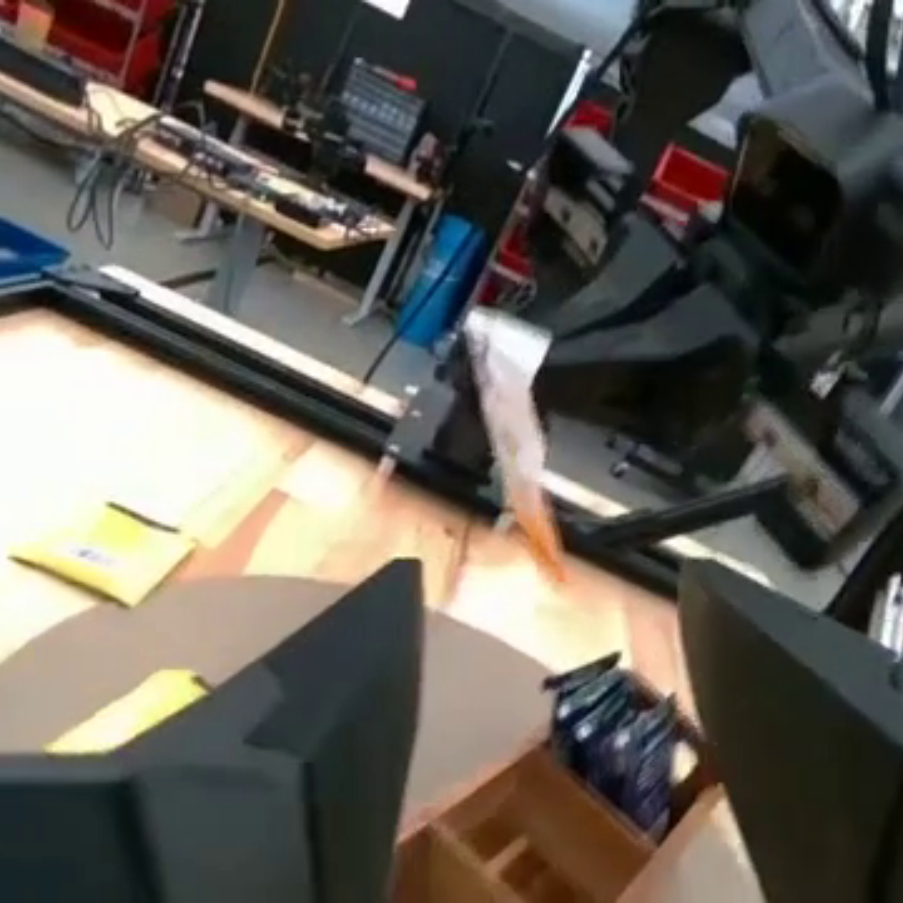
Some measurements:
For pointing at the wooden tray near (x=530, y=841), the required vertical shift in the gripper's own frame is down.
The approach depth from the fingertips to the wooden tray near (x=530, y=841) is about 7 in.
